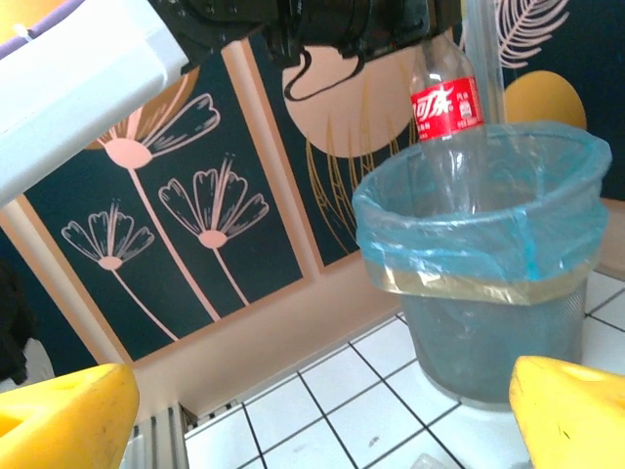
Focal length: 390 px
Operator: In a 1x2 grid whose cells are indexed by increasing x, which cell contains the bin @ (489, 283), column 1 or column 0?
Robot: column 1
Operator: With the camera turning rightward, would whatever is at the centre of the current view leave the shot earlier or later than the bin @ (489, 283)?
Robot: earlier
